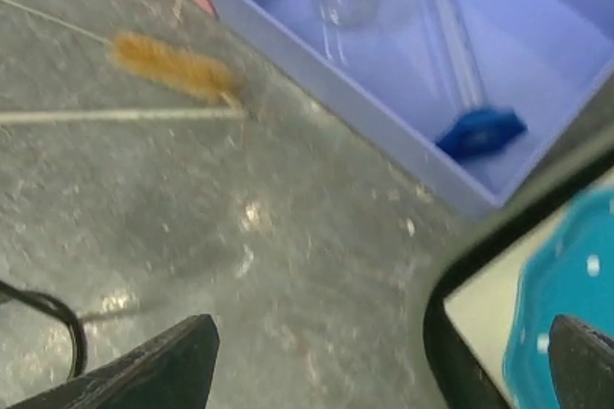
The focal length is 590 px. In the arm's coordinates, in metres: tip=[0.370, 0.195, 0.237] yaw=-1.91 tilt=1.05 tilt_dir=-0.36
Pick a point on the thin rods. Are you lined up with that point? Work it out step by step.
Thin rods: at (76, 116)
Spot straight below the gripper: (373, 350)
Error right in the picture ≈ -0.193 m
Error up in the picture ≈ 0.150 m
Picture right, in the arm's axes = (cos(yaw), sin(yaw)) = (cos(-1.91), sin(-1.91)) = (-0.333, -0.943)
Picture up, in the arm's axes = (-sin(yaw), cos(yaw)) = (0.943, -0.333)
Move = error right · picture right + error up · picture up = -0.193 · (-0.333, -0.943) + 0.150 · (0.943, -0.333) = (0.206, 0.132) m
Goal = tip + move = (0.370, 0.195) + (0.206, 0.132) = (0.576, 0.327) m
Length of the move = √(0.206² + 0.132²) = 0.245 m
Lined up (within 0.02 m)? 0.245 ≥ 0.02, so no
